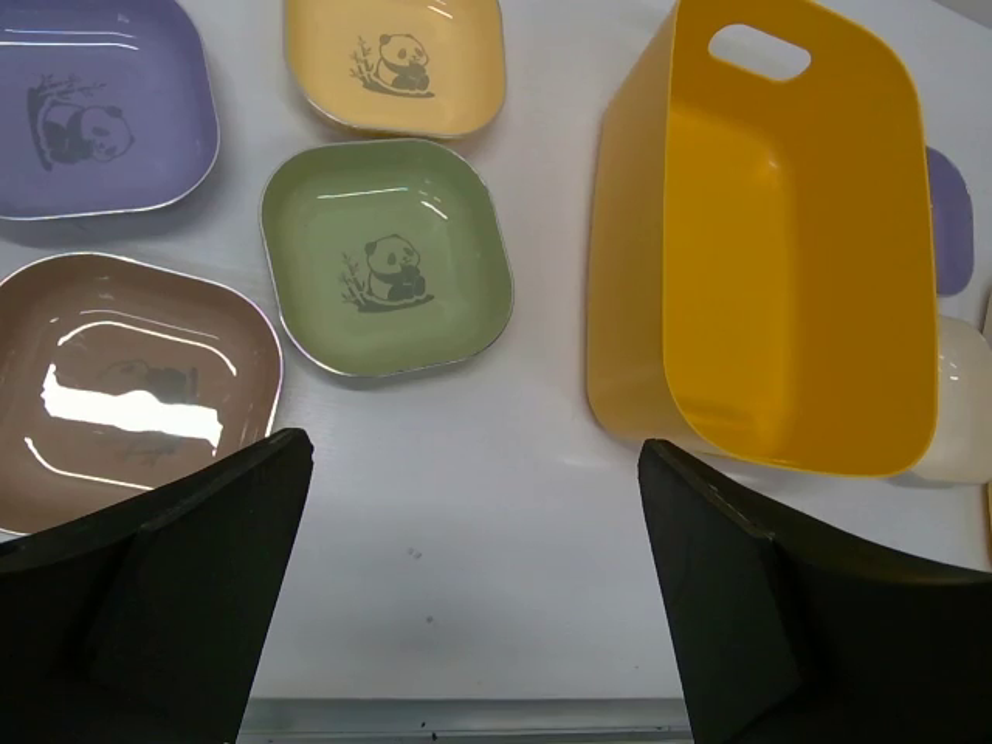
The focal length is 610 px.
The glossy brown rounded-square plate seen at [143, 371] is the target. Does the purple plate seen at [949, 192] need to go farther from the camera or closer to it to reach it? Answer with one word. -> Closer.
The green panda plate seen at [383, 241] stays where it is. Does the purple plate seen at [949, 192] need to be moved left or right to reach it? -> Left.
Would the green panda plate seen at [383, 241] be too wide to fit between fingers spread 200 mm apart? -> No.
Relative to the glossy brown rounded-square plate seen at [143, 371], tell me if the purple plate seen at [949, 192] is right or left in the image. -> Right.
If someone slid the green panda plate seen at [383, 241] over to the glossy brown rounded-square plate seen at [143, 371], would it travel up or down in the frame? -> Down.
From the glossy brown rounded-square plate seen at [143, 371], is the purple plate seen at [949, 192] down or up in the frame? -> Up.
